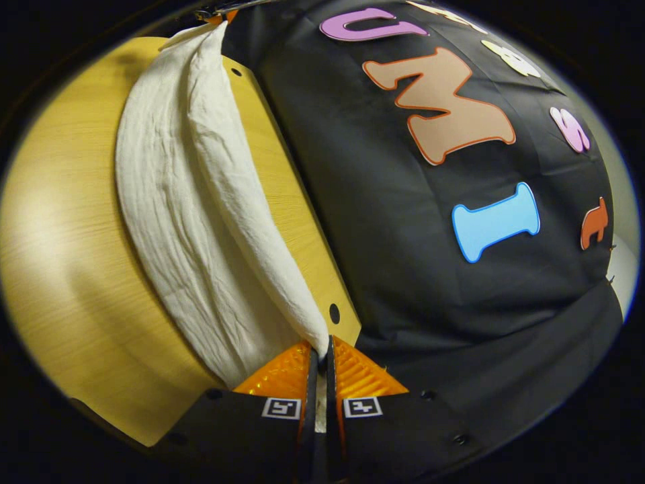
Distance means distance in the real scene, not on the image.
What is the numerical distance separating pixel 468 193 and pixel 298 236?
42.5 centimetres

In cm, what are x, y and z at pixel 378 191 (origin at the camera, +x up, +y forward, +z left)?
(13.5, 48.5, -13.3)

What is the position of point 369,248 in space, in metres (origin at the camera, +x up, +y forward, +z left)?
(-0.018, 0.546, -0.121)

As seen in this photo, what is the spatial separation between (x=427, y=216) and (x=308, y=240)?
29.5 centimetres

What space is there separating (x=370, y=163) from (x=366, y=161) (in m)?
0.01

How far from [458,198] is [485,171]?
11.4 centimetres

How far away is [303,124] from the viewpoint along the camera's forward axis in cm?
48.5

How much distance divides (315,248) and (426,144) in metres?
0.39

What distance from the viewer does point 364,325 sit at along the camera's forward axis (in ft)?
2.14

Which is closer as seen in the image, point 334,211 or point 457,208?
point 457,208

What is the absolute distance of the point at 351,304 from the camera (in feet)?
2.07

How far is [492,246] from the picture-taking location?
0.44 meters

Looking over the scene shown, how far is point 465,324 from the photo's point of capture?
53.9cm

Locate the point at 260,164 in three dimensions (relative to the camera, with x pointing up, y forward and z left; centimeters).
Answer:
(18.6, 41.3, 13.0)

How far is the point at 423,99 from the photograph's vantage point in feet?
1.17

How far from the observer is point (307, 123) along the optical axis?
48.0 cm

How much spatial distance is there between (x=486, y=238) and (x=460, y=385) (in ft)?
1.80

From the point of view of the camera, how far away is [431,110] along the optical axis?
1.190 ft

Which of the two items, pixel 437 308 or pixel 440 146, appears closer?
pixel 440 146

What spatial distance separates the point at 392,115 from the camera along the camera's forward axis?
0.40m

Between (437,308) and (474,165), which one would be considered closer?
(474,165)
